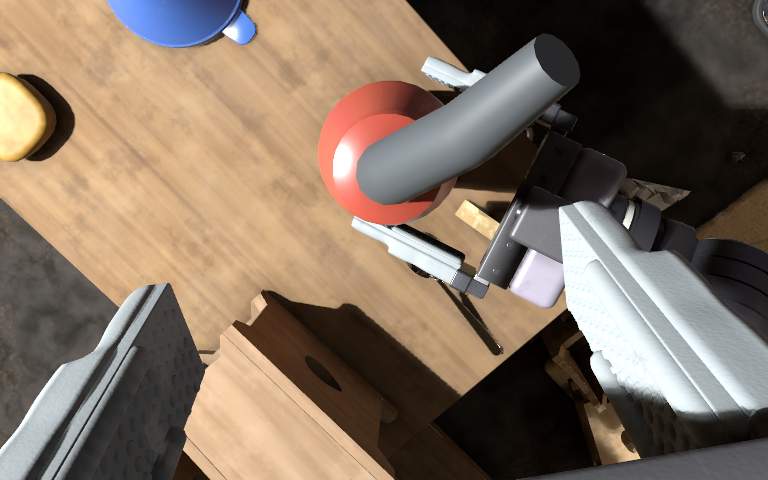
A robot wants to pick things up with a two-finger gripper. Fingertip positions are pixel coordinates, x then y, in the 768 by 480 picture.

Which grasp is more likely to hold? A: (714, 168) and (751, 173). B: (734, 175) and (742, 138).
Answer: B

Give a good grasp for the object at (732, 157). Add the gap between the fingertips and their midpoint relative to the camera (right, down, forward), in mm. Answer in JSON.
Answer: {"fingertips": [[722, 156], [750, 157]], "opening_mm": 43, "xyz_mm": [555, -130, 962]}

